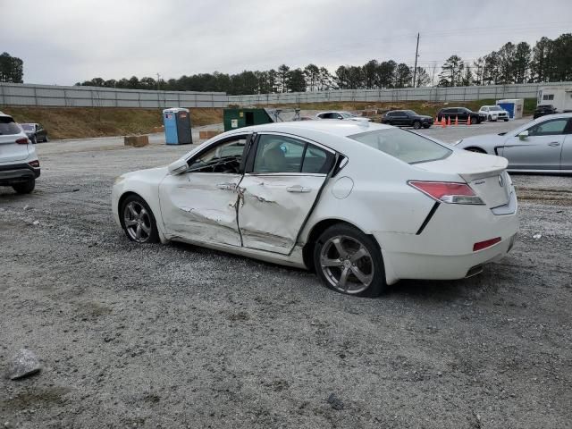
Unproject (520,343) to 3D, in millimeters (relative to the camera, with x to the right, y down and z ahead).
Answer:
(1635, 900, 3379)

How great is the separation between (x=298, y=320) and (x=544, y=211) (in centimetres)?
524

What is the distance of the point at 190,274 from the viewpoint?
5.00 m

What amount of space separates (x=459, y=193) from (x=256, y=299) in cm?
193

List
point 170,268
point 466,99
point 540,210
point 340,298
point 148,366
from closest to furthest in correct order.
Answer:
point 148,366 → point 340,298 → point 170,268 → point 540,210 → point 466,99

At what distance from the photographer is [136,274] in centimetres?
509

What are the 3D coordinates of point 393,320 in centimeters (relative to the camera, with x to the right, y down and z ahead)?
(85, 83, 381)

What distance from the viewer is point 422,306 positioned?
405 centimetres

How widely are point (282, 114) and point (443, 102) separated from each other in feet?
164

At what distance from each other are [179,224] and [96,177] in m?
8.76

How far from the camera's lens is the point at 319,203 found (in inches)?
168

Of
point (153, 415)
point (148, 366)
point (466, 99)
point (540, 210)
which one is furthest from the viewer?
point (466, 99)

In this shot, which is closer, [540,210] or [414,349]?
[414,349]

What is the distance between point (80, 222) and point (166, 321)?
14.6 feet

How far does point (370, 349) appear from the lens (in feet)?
11.1

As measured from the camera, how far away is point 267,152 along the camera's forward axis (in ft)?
15.9

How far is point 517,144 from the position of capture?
421 inches

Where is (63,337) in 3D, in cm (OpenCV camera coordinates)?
(-171, 95, 374)

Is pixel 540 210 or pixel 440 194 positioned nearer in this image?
pixel 440 194

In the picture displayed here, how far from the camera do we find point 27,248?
6344 mm

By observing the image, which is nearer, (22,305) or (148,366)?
(148,366)

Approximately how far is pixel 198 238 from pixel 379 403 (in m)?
3.13

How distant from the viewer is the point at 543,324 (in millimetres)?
3646
